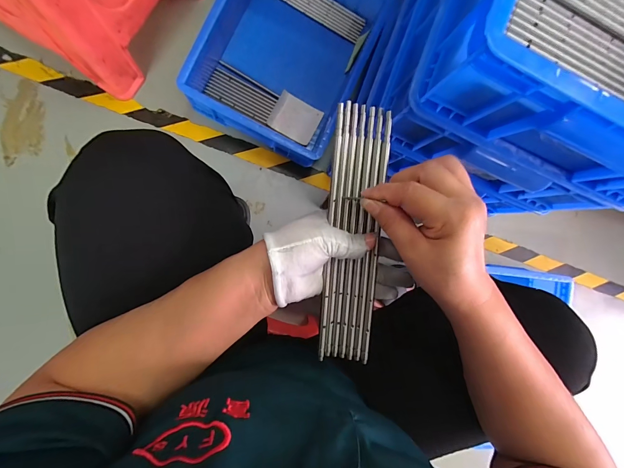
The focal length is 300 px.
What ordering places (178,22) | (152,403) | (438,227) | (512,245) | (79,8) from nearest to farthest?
(438,227) → (152,403) → (79,8) → (178,22) → (512,245)

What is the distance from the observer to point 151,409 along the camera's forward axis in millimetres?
244

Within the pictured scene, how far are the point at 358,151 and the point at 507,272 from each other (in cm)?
59.4

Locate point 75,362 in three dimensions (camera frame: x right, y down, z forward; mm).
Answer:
(-193, 105, 241)

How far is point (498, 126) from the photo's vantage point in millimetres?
299

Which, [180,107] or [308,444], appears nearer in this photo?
[308,444]

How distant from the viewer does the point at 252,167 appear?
2.218 ft

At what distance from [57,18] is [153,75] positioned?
219 millimetres

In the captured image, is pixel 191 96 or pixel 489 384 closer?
pixel 489 384

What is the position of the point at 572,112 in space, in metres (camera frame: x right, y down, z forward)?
(0.203, -0.095, 0.231)

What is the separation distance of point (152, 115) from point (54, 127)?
0.618 feet

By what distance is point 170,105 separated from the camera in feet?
2.113

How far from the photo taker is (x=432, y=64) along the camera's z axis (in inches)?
11.72

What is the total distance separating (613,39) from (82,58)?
2.361 feet

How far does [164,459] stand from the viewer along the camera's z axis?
0.150 m

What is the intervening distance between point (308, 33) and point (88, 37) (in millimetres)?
438

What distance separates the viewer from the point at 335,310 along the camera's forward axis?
0.304m

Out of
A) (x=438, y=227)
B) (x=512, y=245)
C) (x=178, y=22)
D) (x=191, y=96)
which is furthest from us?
(x=512, y=245)

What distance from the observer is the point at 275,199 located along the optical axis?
69.8 cm

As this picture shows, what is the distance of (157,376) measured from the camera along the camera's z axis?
24.4 cm

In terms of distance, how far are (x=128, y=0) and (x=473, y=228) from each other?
625 mm

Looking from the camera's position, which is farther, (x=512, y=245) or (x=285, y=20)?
(x=512, y=245)

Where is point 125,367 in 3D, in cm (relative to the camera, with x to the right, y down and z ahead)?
(-14.8, 10.6, 23.5)
